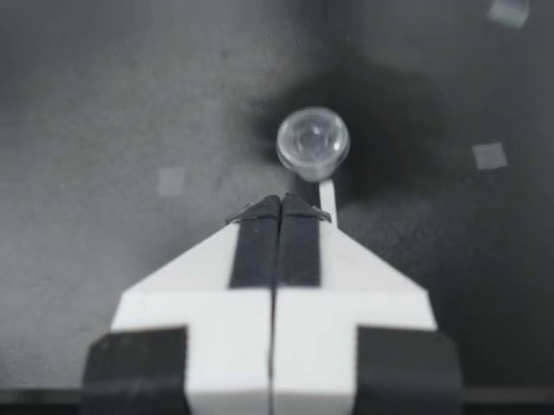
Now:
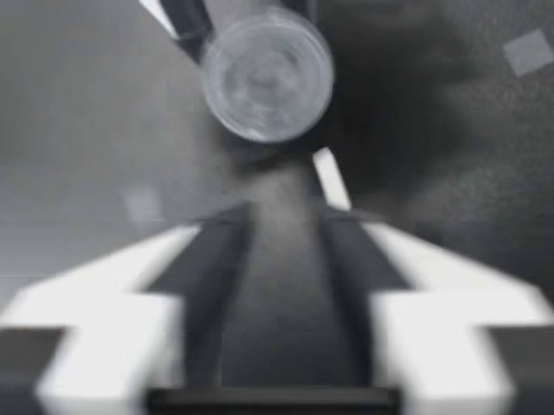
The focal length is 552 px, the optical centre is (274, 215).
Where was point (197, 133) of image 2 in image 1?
[231, 140]
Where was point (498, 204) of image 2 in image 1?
[443, 252]
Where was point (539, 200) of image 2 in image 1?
[473, 256]
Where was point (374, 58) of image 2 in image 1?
[381, 126]
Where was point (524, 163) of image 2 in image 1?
[468, 229]
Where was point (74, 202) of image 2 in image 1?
[112, 163]
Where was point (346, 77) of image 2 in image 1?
[357, 133]
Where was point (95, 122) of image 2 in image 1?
[148, 107]
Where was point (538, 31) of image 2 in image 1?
[500, 144]
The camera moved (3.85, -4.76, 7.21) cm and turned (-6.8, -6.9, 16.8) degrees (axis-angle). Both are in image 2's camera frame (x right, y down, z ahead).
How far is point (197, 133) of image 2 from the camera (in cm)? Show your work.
In image 1: (231, 140)
Lens distortion: small
With the camera's turn undone = (231, 140) rotated by (6.8, 6.9, -16.8) degrees = (267, 80)
Disparity in x = 267 − 197 = 70 px
Pixels from centre = 267 − 274 = -7 px
Depth = (focal length × move right − pixels from centre × move ahead) ÷ disparity = (552 × 3.85 − (-7) × 7.21) ÷ 70 = (2125.2 − (-50.47)) ÷ 70 = 2175.67 ÷ 70 = 31.1 cm
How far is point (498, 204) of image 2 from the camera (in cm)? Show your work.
In image 1: (443, 252)
Lens distortion: small
With the camera's turn undone = (443, 252) rotated by (6.8, 6.9, -16.8) degrees = (513, 124)
Disparity in y = 124 − 204 = -80 px
Pixels from centre = 124 − 215 = -91 px
Depth = (focal length × move down − pixels from centre × move ahead) ÷ disparity = (552 × (-4.76) − (-91) × 7.21) ÷ (-80) = (-2627.52 − (-656.11)) ÷ (-80) = -1971.41 ÷ (-80) = 24.6 cm
